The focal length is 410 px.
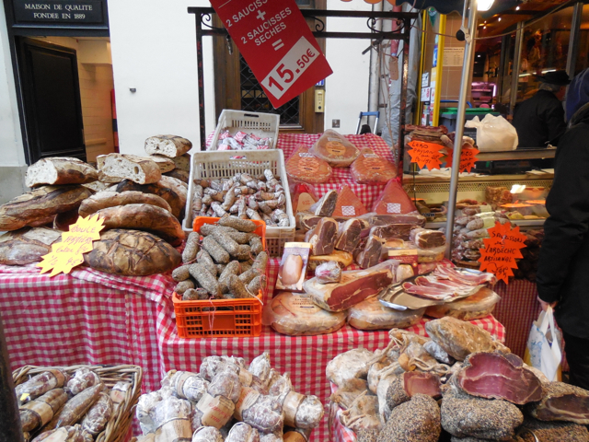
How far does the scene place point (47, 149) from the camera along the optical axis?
25.4ft

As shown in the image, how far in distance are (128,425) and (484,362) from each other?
1289mm

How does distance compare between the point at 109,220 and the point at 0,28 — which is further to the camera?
the point at 0,28

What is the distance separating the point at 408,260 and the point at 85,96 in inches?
423

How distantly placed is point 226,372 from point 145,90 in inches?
250

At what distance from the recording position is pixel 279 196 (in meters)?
2.91

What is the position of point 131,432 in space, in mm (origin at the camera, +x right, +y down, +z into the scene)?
(-685, 885, 1729)

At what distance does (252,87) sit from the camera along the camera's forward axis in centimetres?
675

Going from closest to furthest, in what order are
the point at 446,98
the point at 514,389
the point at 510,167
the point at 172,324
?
the point at 514,389
the point at 172,324
the point at 510,167
the point at 446,98

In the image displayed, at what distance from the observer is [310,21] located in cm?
609

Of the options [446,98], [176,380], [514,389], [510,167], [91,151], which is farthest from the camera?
[91,151]

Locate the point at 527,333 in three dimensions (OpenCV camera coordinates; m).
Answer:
(1.69, 0.82, 2.99)

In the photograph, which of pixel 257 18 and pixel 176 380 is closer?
pixel 176 380

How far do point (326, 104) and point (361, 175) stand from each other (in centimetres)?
404

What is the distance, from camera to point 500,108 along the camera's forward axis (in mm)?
7316

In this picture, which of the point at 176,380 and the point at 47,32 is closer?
the point at 176,380

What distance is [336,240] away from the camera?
250cm

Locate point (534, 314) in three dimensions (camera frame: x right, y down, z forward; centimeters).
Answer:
(172, 67, 296)

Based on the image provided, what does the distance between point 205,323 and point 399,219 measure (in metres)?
1.49

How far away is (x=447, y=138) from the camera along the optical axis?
287cm

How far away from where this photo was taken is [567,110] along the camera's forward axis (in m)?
2.47

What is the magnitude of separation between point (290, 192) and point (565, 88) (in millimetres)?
4983

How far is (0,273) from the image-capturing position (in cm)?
221
